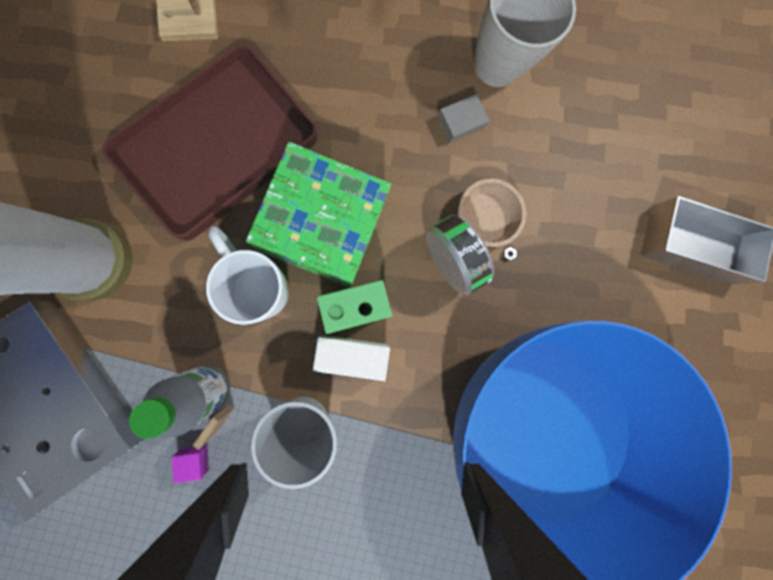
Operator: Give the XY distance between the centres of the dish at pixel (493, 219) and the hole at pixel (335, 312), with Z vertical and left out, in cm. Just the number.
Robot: 21
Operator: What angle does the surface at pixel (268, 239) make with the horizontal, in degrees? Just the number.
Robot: 1
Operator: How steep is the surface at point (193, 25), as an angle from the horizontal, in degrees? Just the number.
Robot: 0
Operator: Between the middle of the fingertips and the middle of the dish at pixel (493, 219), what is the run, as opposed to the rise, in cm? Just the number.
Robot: 23
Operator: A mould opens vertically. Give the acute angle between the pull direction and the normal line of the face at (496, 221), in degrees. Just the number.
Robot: 0
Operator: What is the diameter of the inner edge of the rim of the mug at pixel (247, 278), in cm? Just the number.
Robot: 7
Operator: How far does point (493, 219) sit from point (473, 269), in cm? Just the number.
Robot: 11
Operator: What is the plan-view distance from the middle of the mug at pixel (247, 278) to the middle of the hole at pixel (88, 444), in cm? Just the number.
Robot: 22
